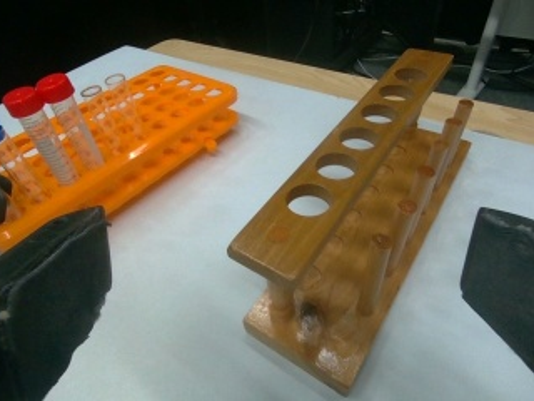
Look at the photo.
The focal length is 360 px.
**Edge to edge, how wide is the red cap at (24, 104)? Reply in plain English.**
0.8 in or so.

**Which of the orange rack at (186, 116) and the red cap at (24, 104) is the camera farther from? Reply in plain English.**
The orange rack is deeper.

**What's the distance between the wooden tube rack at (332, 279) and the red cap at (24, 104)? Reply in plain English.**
About 8.6 in, straight-line.

